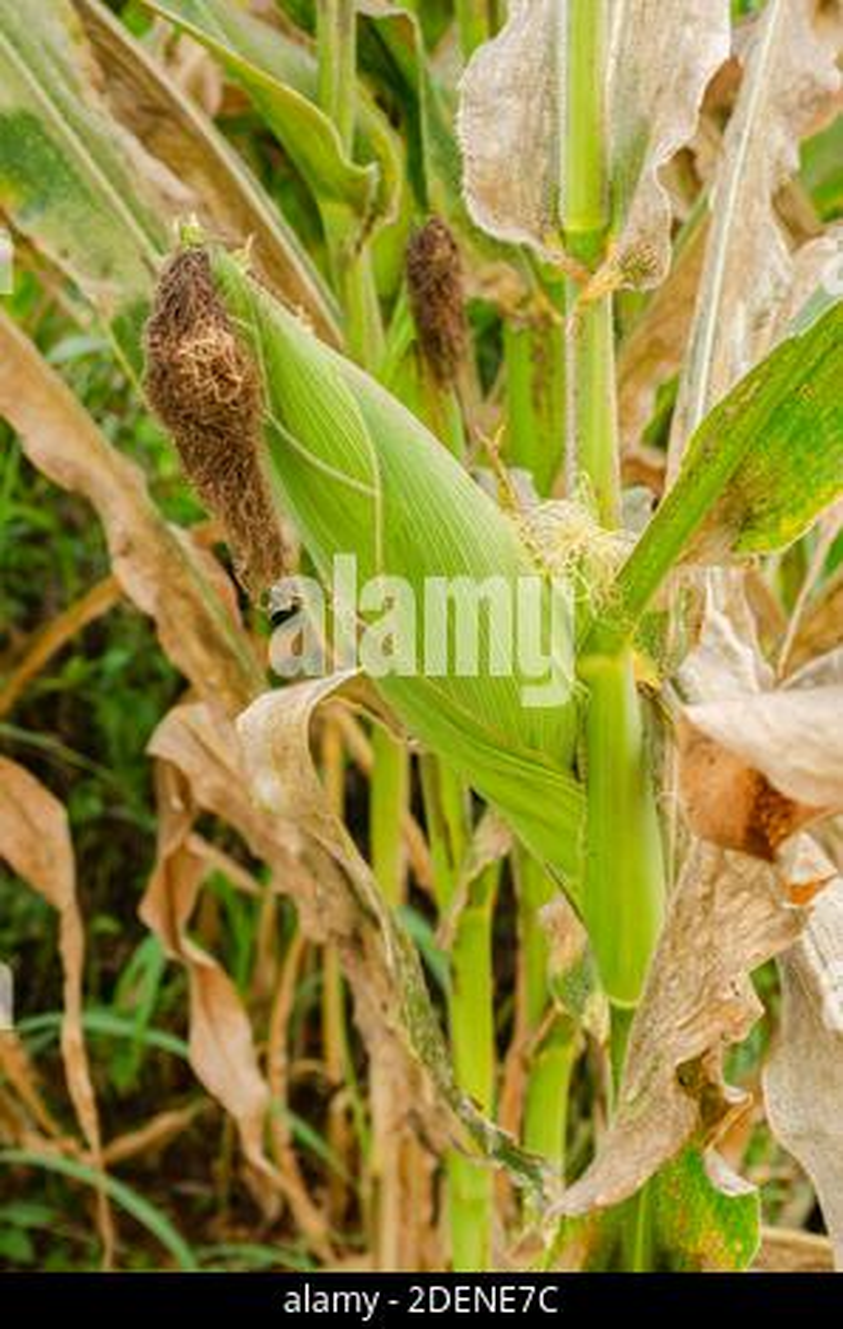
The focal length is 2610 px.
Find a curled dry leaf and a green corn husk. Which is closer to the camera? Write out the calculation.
Curled dry leaf: pixel (205, 976), depth ≈ 116.6 cm
Green corn husk: pixel (411, 541), depth ≈ 83.9 cm
Depths: 83.9 < 116.6
Closer: green corn husk
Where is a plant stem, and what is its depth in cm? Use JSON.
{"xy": [462, 1002], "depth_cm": 110.5}
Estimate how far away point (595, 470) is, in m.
0.886
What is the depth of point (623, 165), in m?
0.890
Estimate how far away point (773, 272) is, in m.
0.987
